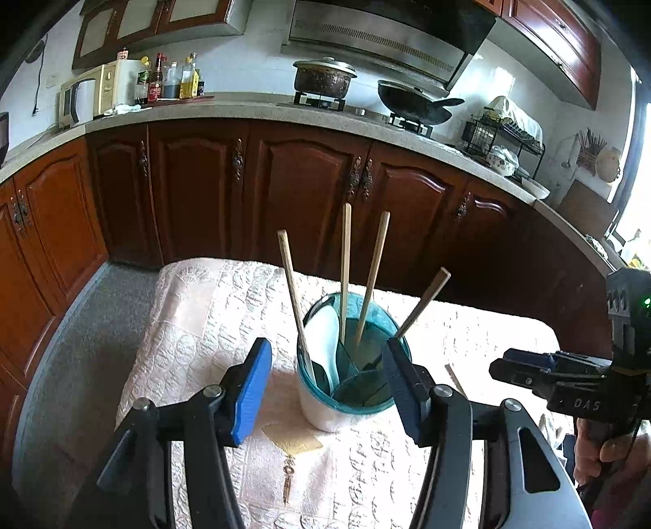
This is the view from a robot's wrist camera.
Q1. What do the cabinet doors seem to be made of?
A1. Dark reddish-brown wood

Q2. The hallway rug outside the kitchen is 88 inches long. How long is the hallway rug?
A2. The hallway rug is 88 inches long.

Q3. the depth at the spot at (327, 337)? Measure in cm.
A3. 24.9 centimeters

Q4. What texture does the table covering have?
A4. A quilted, stitched texture

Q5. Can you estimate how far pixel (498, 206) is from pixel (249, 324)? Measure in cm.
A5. 103.8 centimeters

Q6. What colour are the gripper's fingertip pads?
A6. The fingertip pads are blue.

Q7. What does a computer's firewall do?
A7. A firewall filters network traffic to block unwanted connections.

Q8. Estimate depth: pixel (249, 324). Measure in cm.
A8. 35.0 centimeters

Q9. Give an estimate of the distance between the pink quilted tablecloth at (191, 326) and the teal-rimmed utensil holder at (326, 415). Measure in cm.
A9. 22.7 centimeters

